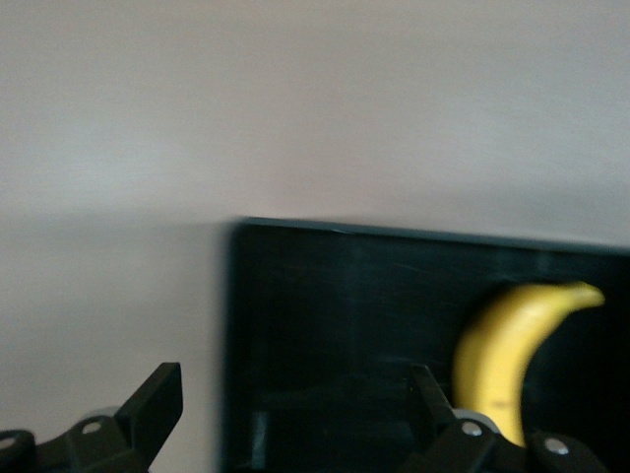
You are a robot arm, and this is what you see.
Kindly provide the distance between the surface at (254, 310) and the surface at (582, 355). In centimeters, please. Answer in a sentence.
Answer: It comes to 27.3 centimeters.
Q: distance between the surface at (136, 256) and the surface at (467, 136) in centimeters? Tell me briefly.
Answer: Estimated: 27.6 centimeters.
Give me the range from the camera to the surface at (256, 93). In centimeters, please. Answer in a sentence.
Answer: Its depth is about 28.6 centimeters.
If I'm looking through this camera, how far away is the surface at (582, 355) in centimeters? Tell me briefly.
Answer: 31.2 centimeters, roughly.
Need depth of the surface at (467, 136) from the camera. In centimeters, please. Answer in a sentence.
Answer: The camera is 28.8 centimeters from the surface at (467, 136).
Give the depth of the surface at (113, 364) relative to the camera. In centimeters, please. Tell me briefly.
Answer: Close to 32.0 centimeters.
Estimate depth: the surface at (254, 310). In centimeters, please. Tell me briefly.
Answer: Depth: 31.1 centimeters.
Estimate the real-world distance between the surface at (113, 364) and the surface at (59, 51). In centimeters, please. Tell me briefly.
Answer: About 25.0 centimeters apart.
